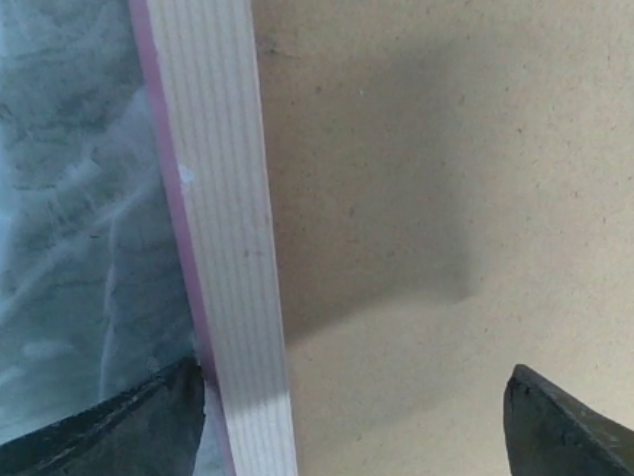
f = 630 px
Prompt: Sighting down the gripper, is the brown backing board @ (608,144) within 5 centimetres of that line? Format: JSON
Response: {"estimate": false}

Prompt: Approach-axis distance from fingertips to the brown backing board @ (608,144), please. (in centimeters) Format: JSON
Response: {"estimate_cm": 5.7}

